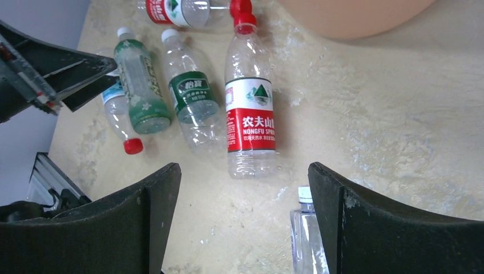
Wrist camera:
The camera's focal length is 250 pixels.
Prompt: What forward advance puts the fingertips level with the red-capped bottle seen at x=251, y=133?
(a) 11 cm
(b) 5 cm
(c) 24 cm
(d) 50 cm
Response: a

